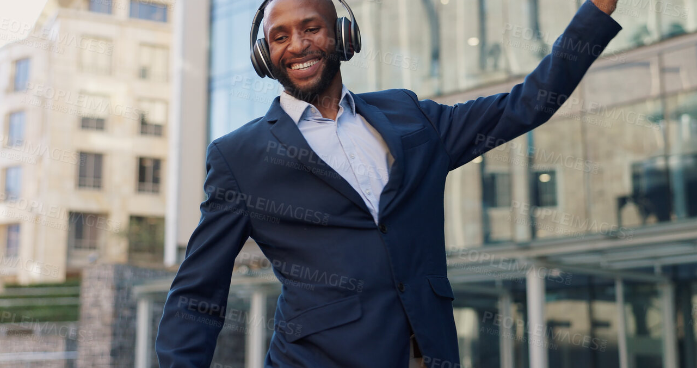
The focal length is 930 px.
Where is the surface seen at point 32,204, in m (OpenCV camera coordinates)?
(-17.04, 1.13, 49.81)

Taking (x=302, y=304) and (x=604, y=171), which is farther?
(x=604, y=171)

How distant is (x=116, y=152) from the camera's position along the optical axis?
50.1 meters

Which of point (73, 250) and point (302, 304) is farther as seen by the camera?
point (73, 250)

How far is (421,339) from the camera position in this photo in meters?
1.98

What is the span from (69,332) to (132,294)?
7.87 feet

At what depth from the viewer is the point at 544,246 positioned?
576 inches

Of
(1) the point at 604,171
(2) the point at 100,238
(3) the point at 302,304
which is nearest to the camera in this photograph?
(3) the point at 302,304

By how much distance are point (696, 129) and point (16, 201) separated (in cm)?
4316

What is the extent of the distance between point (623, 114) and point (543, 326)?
14.1ft

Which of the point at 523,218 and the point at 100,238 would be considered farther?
the point at 100,238

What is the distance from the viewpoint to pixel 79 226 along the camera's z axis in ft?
162

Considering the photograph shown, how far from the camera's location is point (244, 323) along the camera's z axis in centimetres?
2451

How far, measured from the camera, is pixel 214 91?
24.8m

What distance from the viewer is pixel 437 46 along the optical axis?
19583 mm

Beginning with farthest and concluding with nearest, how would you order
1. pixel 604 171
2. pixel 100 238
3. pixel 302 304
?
pixel 100 238, pixel 604 171, pixel 302 304

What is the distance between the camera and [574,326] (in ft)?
60.3

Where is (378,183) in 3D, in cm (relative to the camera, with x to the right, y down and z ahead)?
(7, 0, 214)

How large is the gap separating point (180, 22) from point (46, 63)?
2850 cm

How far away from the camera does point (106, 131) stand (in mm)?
50256

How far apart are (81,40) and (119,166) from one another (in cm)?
714

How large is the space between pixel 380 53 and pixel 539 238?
608cm

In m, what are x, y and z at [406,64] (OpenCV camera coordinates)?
(1.25, -2.57, 20.07)
